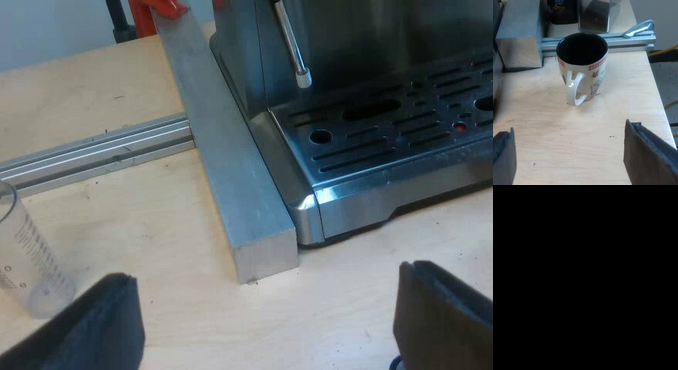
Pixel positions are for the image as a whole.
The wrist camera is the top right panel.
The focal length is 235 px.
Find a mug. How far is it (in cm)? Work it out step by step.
Pixel: (598, 79)
Edge pixels: (577, 32), (592, 97)
Size in pixels = √((592 − 577)² + (97 − 32)²) = 67 px
Physical size ≈ 11.7 cm
Distance from the camera = focal length × physical size / size in pixels = 235 × 11.7 / 67 = 41.0 cm
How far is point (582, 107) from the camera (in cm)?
42.0
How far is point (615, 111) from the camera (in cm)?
40.7
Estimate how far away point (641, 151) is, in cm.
9.8
